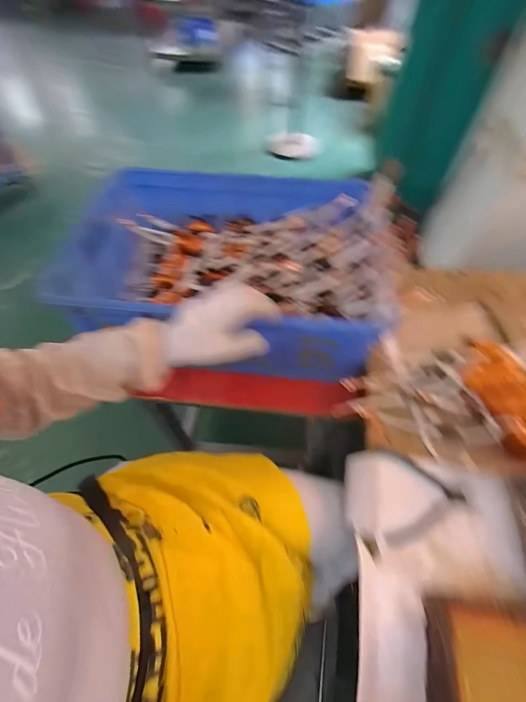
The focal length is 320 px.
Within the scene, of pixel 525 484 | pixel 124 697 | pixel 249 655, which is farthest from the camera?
pixel 525 484

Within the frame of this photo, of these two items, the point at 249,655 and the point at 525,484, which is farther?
the point at 525,484

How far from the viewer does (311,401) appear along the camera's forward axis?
61.9 centimetres

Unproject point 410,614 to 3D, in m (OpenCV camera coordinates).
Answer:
(0.180, 0.321, 0.388)

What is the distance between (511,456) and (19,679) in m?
0.601

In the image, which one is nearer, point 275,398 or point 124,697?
point 124,697

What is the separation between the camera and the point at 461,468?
490 mm

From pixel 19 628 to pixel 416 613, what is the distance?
42.1 cm

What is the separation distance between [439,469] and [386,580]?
7.06 inches

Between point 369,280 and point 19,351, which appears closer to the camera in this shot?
point 19,351

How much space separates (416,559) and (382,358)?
0.304 metres

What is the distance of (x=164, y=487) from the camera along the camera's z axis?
16.94 inches

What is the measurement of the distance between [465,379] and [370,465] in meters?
0.214

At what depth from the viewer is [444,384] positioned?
548mm

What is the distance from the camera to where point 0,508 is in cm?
20.4

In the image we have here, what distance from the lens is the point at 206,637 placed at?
34.9 cm

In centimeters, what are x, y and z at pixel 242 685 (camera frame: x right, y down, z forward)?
(-2.2, 35.9, 34.2)

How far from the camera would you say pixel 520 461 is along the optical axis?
0.480 metres

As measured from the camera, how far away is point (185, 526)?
1.323ft

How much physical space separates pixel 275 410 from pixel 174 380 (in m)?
0.208

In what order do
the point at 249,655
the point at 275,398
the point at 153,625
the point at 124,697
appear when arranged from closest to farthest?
the point at 124,697 → the point at 153,625 → the point at 249,655 → the point at 275,398

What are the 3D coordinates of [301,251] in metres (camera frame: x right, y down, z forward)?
(0.077, -0.199, 0.641)

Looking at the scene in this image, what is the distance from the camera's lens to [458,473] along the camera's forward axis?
0.486 meters
